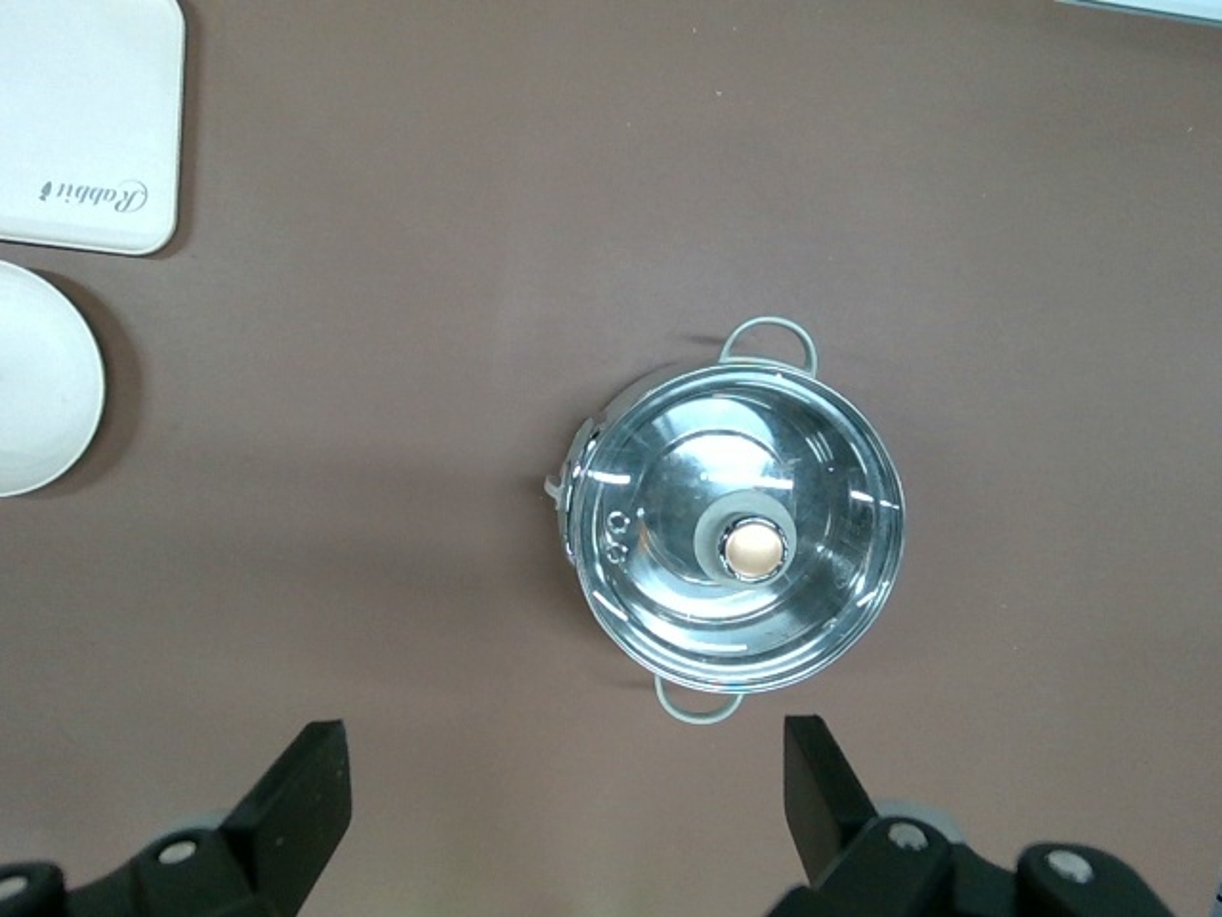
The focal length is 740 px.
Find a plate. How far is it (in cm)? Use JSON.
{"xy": [39, 402], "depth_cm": 62.9}
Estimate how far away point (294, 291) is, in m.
0.631
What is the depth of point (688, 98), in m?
0.625
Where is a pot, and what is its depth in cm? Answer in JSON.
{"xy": [736, 541], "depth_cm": 47.8}
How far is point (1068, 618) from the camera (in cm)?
68.6
